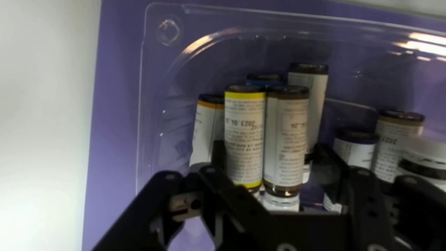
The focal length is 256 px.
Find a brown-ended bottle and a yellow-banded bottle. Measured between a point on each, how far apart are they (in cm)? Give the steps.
Brown-ended bottle: pixel (285, 153), depth ≈ 14.7 cm
Yellow-banded bottle: pixel (243, 139), depth ≈ 14.6 cm
Offset across the image ≈ 2.5 cm
Depth offset = 14.7 − 14.6 = 0.1 cm
Straight-line distance = √(offset across the image² + depth offset²) = √(2.5² + 0.1²) = 2.5 cm
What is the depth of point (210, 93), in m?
0.187
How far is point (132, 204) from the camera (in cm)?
9.6
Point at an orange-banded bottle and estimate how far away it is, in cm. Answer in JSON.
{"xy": [205, 132], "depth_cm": 16.8}
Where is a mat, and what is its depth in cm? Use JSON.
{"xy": [113, 105], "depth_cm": 20.3}
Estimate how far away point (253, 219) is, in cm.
8.4
